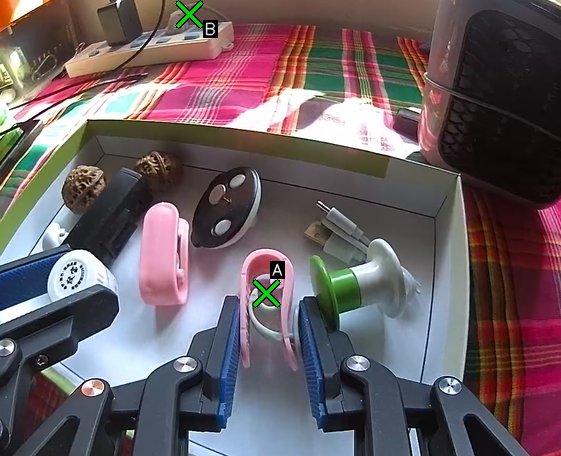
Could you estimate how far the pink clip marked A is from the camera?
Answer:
around 12.2 cm
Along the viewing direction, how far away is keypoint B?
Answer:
around 32.5 cm
